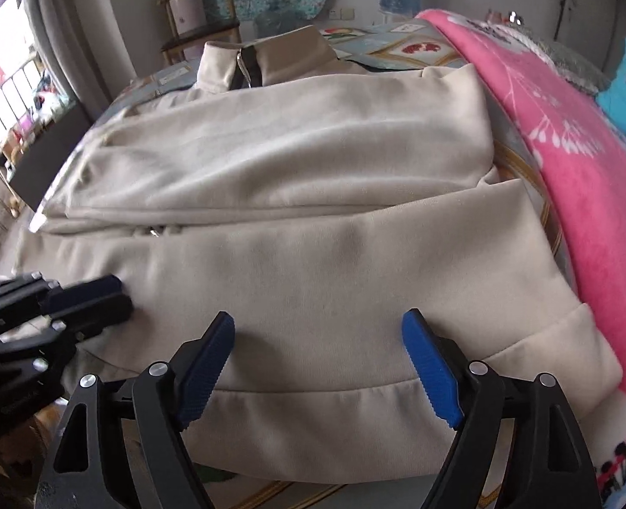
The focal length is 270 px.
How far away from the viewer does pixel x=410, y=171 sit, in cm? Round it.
approx. 14 cm
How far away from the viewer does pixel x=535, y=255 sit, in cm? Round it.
approx. 10 cm
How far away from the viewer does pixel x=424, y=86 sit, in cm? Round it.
approx. 20 cm
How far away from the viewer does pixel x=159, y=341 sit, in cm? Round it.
approx. 12 cm
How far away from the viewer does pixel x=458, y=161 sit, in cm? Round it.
approx. 14 cm
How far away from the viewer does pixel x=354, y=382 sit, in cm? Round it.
approx. 10 cm
